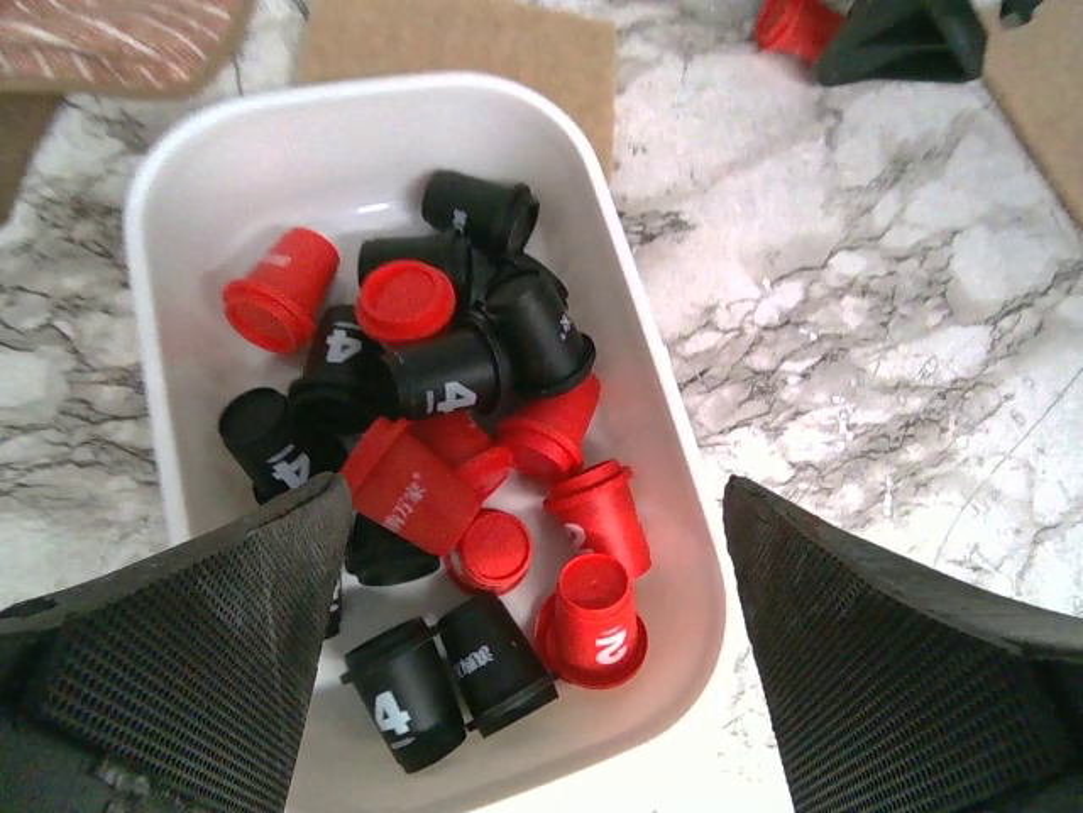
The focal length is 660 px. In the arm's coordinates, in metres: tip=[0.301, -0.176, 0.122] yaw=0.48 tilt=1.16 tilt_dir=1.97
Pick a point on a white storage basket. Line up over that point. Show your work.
White storage basket: pixel (254, 187)
Going straight down, the gripper lands at: (480, 525)
Gap right in the picture ≈ -0.090 m
Gap up in the picture ≈ 0.129 m
Picture right, in the arm's axes = (cos(yaw), sin(yaw)) = (cos(0.48), sin(0.48)) = (0.887, 0.462)
Picture up, in the arm's axes = (-sin(yaw), cos(yaw)) = (-0.462, 0.887)
Move = gap right × picture right + gap up × picture up = -0.090 × (0.887, 0.462) + 0.129 × (-0.462, 0.887) = (-0.139, 0.073) m
New position = tip + move = (0.301, -0.176) + (-0.139, 0.073) = (0.162, -0.103) m
Length of the move = √((-0.139)² + 0.073²) = 0.157 m
Lined up already (within 0.02 m)? 0.157 ≥ 0.02, so no
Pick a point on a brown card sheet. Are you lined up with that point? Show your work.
Brown card sheet: pixel (457, 43)
Going straight down, the gripper lands at: (480, 525)
Gap right in the picture ≈ -0.014 m
Gap up in the picture ≈ 0.231 m
Picture right, in the arm's axes = (cos(yaw), sin(yaw)) = (cos(0.48), sin(0.48)) = (0.887, 0.462)
Picture up, in the arm's axes = (-sin(yaw), cos(yaw)) = (-0.462, 0.887)
Move = gap right × picture right + gap up × picture up = -0.014 × (0.887, 0.462) + 0.231 × (-0.462, 0.887) = (-0.119, 0.198) m
New position = tip + move = (0.301, -0.176) + (-0.119, 0.198) = (0.182, 0.022) m
Length of the move = √((-0.119)² + 0.198²) = 0.231 m
Lined up (within 0.02 m)? 0.231 ≥ 0.02, so no
